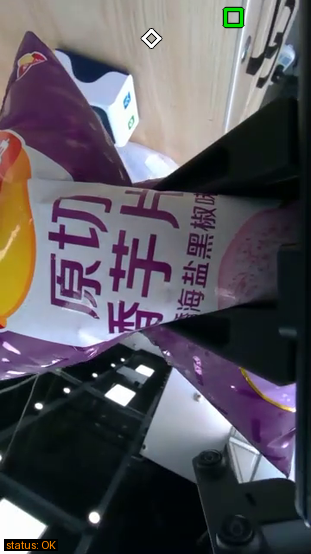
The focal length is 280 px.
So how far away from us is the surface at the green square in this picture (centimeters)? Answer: 25.0
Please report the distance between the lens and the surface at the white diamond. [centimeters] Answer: 29.5
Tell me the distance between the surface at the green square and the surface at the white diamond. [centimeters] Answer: 8.8
